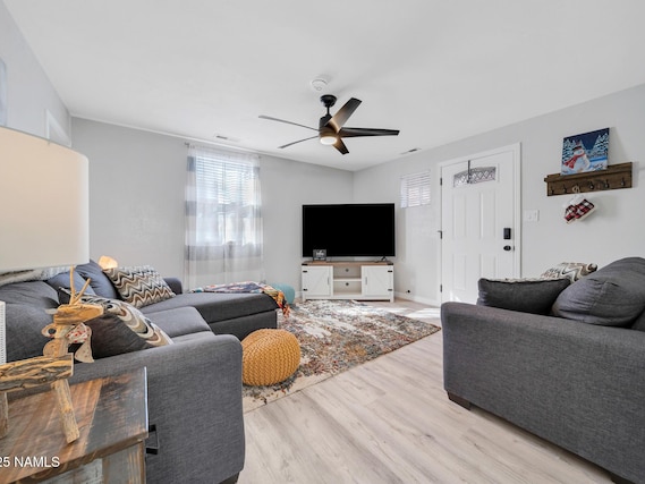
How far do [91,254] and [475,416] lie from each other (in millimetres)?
3935

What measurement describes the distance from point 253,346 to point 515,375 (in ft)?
5.17

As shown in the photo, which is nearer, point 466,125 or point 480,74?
point 480,74

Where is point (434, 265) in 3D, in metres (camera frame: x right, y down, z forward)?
(1.72, 0.36, 4.17)

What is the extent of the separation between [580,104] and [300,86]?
9.20 feet

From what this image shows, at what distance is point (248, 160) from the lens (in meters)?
4.29

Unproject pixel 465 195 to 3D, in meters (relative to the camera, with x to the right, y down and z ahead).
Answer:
(1.96, -0.64, 3.73)

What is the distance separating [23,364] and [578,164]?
3.97m

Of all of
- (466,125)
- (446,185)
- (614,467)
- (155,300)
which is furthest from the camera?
(446,185)

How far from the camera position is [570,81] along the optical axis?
7.57ft

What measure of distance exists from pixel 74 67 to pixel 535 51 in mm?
3479

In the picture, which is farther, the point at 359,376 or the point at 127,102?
the point at 127,102

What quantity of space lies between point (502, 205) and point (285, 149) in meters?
3.06

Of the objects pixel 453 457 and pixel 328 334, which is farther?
pixel 328 334

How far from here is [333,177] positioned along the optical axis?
5.33 metres

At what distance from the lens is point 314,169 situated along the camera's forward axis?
200 inches

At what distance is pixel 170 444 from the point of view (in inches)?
38.6

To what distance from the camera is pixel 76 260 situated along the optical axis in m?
0.70

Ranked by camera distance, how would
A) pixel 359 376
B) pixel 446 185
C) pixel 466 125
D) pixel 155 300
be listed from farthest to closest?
pixel 446 185 > pixel 466 125 > pixel 155 300 > pixel 359 376

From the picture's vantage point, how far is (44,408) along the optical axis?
2.35 feet

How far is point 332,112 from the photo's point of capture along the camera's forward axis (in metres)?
2.91

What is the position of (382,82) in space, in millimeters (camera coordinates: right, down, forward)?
(521, -1372, 2367)

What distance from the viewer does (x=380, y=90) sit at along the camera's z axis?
2498mm
